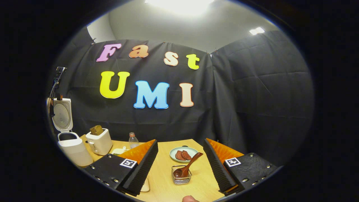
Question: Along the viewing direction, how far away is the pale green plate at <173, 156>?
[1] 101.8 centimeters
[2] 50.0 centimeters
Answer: [2] 50.0 centimeters

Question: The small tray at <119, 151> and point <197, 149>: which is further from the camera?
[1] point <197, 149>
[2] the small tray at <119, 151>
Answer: [1] point <197, 149>

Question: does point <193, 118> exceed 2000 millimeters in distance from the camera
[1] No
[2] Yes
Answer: [1] No

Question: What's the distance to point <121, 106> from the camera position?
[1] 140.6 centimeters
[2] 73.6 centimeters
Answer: [2] 73.6 centimeters

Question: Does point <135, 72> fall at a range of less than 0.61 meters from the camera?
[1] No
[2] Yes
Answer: [1] No

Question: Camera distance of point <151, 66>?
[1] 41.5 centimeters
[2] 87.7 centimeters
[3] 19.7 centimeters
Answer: [2] 87.7 centimeters

